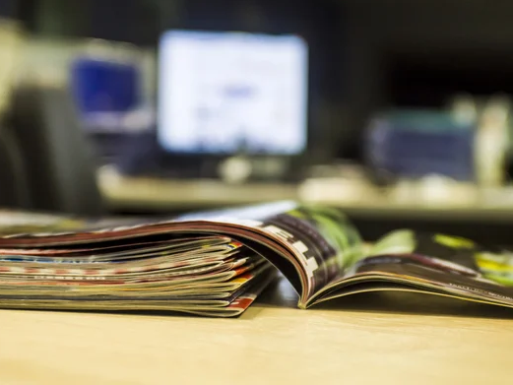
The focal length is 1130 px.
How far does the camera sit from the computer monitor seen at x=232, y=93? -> around 3.23m
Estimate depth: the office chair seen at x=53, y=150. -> around 2.43m
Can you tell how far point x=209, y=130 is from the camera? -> around 3.21m
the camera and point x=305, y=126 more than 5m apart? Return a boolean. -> false
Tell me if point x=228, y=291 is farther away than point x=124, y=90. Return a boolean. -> false
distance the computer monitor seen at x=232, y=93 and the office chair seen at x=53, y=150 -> around 0.91m
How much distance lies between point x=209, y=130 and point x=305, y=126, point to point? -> around 0.28m
